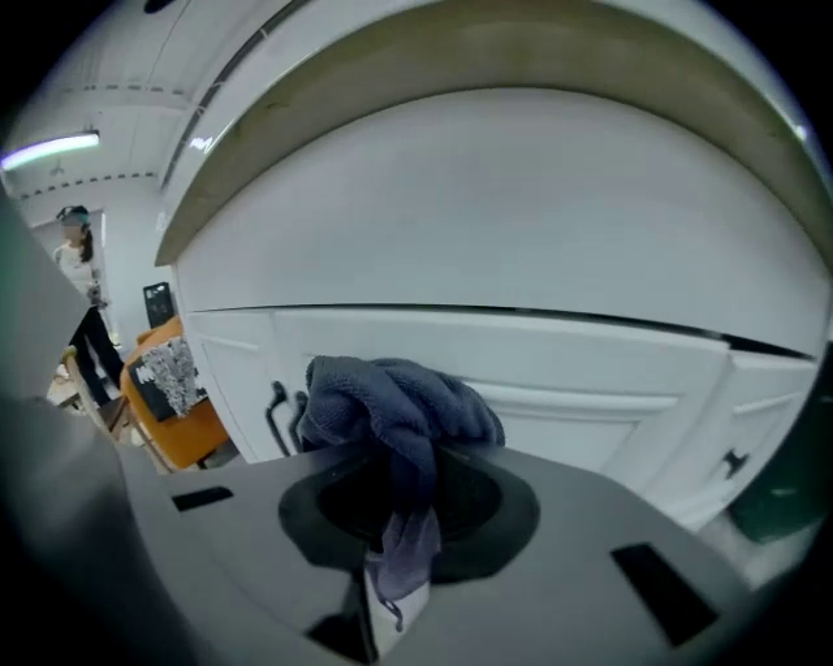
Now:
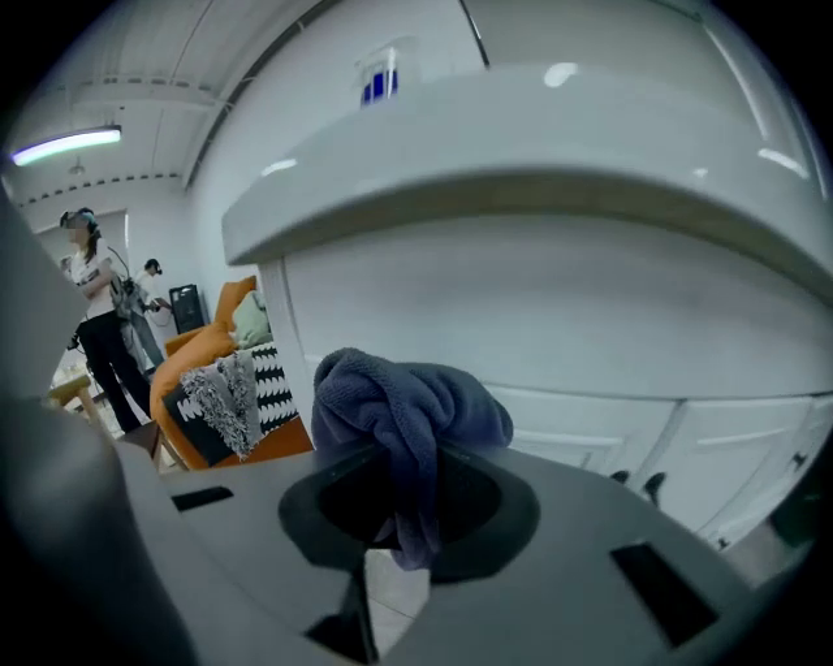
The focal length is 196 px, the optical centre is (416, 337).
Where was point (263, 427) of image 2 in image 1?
[198, 392]
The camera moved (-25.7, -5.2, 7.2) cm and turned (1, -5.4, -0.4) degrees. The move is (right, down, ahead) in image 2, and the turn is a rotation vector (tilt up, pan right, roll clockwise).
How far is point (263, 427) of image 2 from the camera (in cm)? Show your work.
Same point in image 1: (198, 392)
Lens distortion: too large to triangulate
Depth by eye ≈ 39.6 cm
